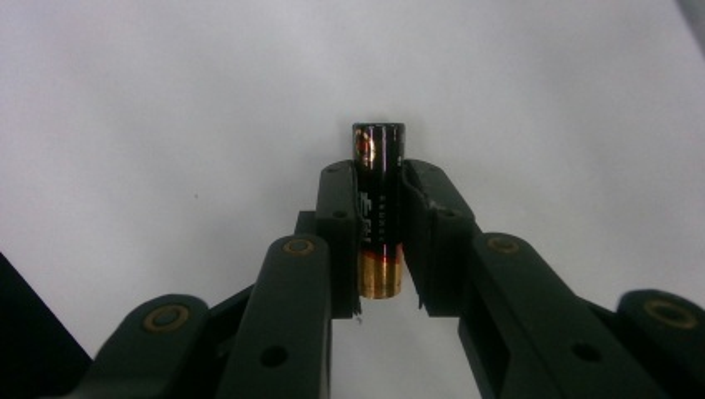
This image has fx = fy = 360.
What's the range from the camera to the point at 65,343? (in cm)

About 12.4cm from the camera.

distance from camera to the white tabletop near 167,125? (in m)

Close to 0.109m.

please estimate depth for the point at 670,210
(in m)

0.107m, roughly.

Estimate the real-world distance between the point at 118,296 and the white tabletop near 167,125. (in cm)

They're about 6.0cm apart.

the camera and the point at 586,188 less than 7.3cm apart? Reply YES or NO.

NO

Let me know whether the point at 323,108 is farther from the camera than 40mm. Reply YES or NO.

YES

